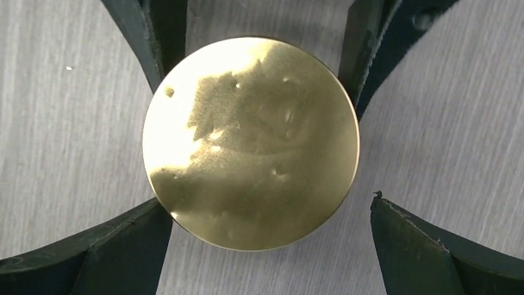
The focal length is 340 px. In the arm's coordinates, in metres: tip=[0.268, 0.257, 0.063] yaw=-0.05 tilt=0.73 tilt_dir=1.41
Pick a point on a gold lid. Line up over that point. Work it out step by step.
Gold lid: at (252, 141)
Where the gripper would land: (270, 207)
Gap right in the image ≈ -0.009 m
Gap up in the image ≈ 0.031 m
Image right, in the arm's axes = (cos(yaw), sin(yaw)) = (cos(-0.05), sin(-0.05)) = (0.999, -0.050)
Image up, in the arm's axes = (-sin(yaw), cos(yaw)) = (0.050, 0.999)
Move = gap right × image right + gap up × image up = -0.009 × (0.999, -0.050) + 0.031 × (0.050, 0.999) = (-0.007, 0.031) m
New position = tip + move = (0.268, 0.257) + (-0.007, 0.031) = (0.261, 0.288) m
Distance to move = √((-0.007)² + 0.031²) = 0.032 m
Already lined up (within 0.02 m)? 0.032 ≥ 0.02, so no
